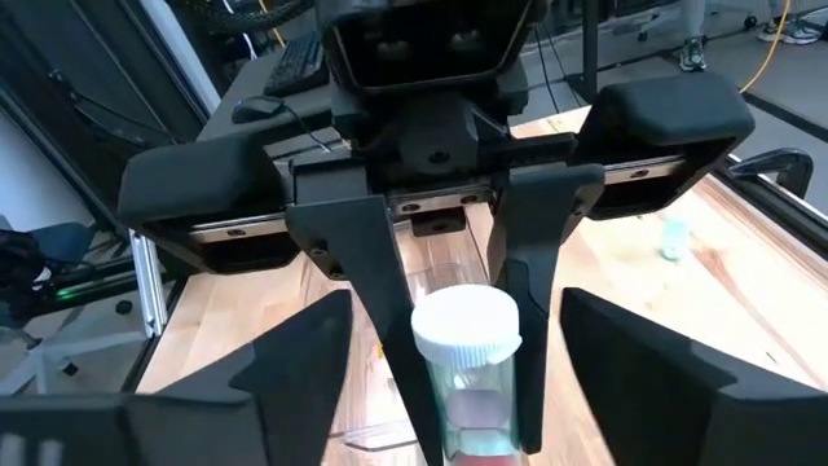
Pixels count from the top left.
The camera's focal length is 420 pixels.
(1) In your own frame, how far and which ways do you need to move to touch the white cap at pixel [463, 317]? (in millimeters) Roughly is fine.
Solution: 0 mm to the right; 4 mm down; 1 mm back
